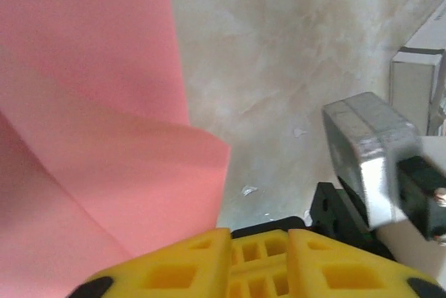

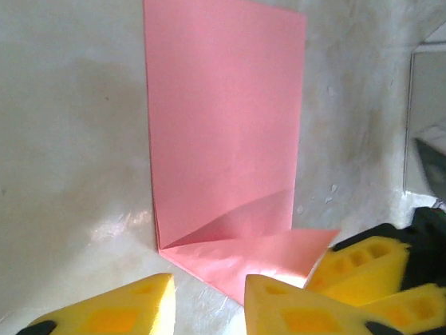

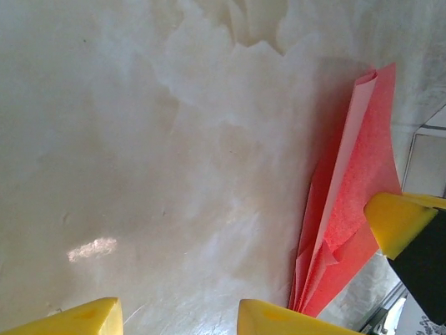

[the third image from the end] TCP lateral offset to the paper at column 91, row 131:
6cm to the left
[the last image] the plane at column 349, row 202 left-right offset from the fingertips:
11cm to the right
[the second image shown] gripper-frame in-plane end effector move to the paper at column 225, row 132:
1cm to the right, 3cm up
